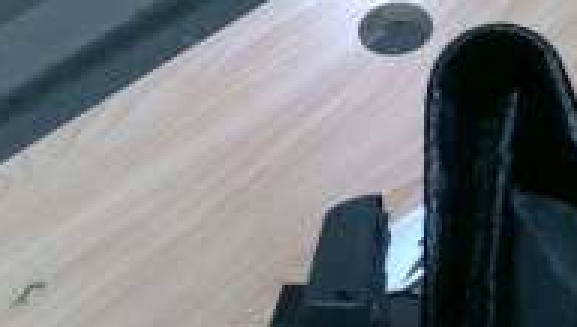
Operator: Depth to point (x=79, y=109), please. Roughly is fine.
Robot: About 1.34 m from the camera.
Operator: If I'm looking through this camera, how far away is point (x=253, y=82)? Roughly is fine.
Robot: It's about 0.43 m away.
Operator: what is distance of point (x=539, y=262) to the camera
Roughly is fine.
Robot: That's 0.08 m.
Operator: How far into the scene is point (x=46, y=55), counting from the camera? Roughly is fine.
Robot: Approximately 1.45 m.
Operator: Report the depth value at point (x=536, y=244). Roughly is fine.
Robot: It's about 0.08 m away.
